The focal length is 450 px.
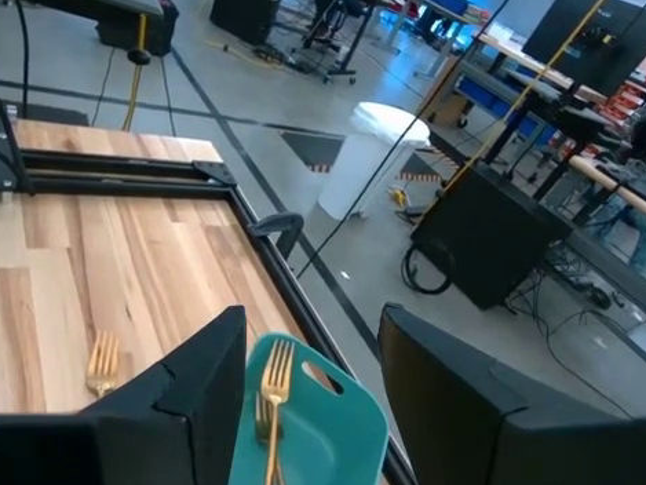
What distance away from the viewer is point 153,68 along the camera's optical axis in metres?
3.118

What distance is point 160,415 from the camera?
2.16 inches

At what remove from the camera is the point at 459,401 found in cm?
7.3

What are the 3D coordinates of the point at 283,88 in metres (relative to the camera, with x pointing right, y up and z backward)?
(-0.359, 1.353, -3.920)

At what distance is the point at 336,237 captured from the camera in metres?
2.429

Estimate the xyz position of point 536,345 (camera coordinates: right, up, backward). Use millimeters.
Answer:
(1098, -533, -2428)

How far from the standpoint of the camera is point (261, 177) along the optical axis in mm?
2576

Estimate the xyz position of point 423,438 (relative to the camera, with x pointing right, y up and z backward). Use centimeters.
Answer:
(1.8, -3.6, -8.5)

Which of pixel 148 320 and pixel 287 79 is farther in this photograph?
pixel 287 79

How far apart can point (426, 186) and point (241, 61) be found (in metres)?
2.022

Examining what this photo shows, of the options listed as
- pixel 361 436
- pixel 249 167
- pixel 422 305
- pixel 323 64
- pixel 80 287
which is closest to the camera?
pixel 361 436

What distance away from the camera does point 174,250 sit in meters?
0.572

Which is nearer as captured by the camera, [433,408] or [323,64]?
[433,408]

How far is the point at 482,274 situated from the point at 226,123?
1.821 metres

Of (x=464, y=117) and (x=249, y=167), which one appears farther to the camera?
(x=464, y=117)

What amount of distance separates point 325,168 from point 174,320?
2.631m

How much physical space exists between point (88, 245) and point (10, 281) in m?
0.100

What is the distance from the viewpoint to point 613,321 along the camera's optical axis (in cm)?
260.5

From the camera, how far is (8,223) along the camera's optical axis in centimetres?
47.7

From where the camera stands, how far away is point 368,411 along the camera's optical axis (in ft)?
1.393

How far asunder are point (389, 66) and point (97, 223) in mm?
5386

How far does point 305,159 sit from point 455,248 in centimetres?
115.5

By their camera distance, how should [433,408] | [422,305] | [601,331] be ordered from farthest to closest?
[601,331]
[422,305]
[433,408]
